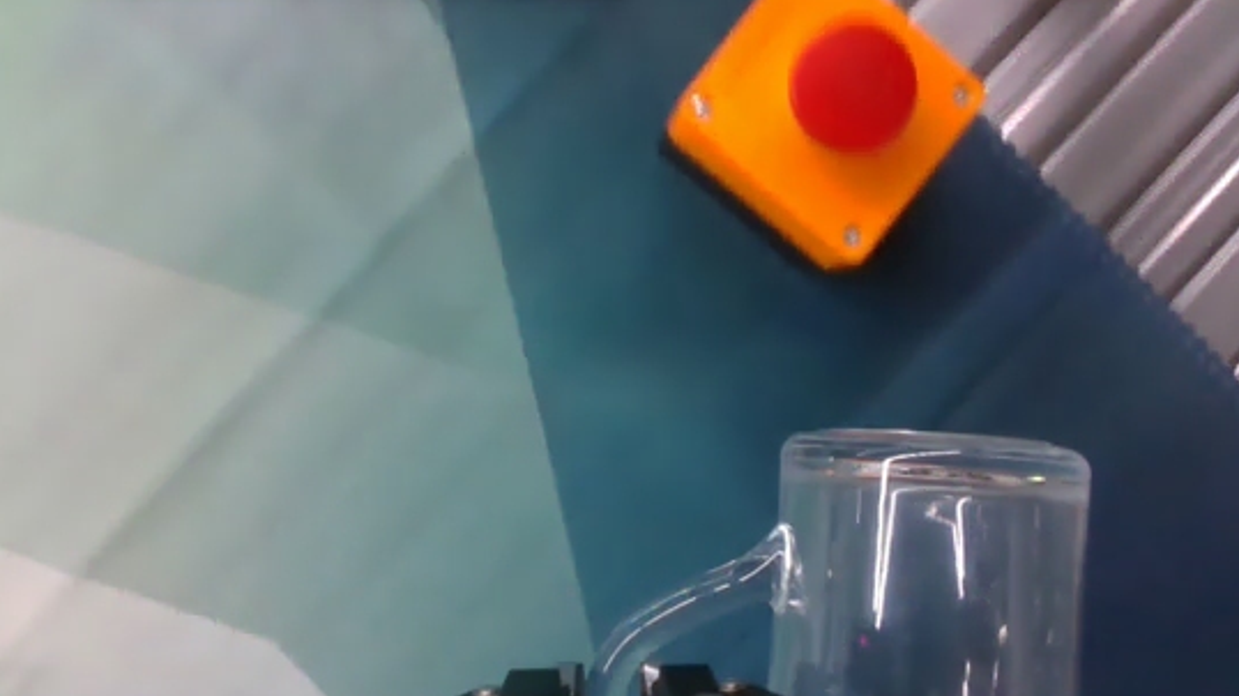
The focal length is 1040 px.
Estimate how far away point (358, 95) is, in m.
0.39
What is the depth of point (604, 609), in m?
0.41
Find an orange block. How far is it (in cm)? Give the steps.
Location: (830, 104)
Edge pixels: (730, 36), (920, 186)
Size in pixels = √((920 - 730)² + (186 - 36)²) = 242 px
Real size ≈ 8.0 cm
Distance = focal length × real size / size in pixels = 1040 × 8.0 / 242 = 34.4 cm
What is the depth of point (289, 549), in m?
0.40
